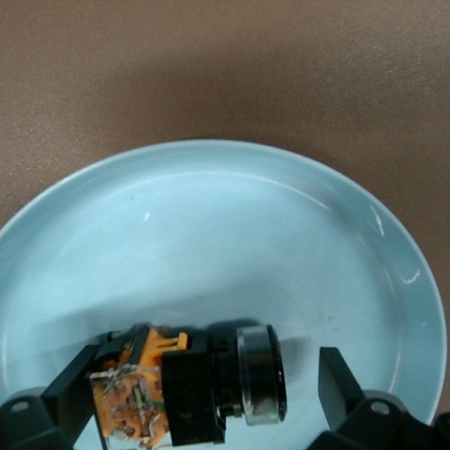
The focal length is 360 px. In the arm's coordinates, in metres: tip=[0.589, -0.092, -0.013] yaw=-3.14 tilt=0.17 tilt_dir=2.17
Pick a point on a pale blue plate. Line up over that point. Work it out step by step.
Pale blue plate: at (212, 226)
Where the gripper would land: (211, 366)
Offset right in the picture ≈ 0.002 m
Offset up in the picture ≈ 0.068 m
Picture right, in the arm's axes = (cos(yaw), sin(yaw)) = (cos(-3.14), sin(-3.14)) = (-1.000, -0.002)
Picture up, in the arm's axes = (-sin(yaw), cos(yaw)) = (0.002, -1.000)
Move = offset right × picture right + offset up × picture up = 0.002 × (-1.000, -0.002) + 0.068 × (0.002, -1.000) = (-0.002, -0.068) m
New position = tip + move = (0.589, -0.092) + (-0.002, -0.068) = (0.587, -0.160) m
Length of the move = √((-0.002)² + (-0.068)²) = 0.068 m
Lined up to begin with (within 0.02 m)? 0.068 ≥ 0.02, so no
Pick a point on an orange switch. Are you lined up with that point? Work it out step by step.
Orange switch: at (186, 389)
Where the gripper would land: (211, 366)
Offset right in the picture ≈ -0.010 m
Offset up in the picture ≈ 0.017 m, ignoring height (the point only appears below the landing spot because of the viewpoint)
Picture right, in the arm's axes = (cos(yaw), sin(yaw)) = (cos(-3.14), sin(-3.14)) = (-1.000, -0.002)
Picture up, in the arm's axes = (-sin(yaw), cos(yaw)) = (0.002, -1.000)
Move = offset right × picture right + offset up × picture up = -0.010 × (-1.000, -0.002) + 0.017 × (0.002, -1.000) = (0.010, -0.017) m
New position = tip + move = (0.589, -0.092) + (0.010, -0.017) = (0.599, -0.109) m
Length of the move = √(0.010² + (-0.017)²) = 0.01972 m
Lined up (within 0.02 m)? 0.01972 < 0.02, so yes
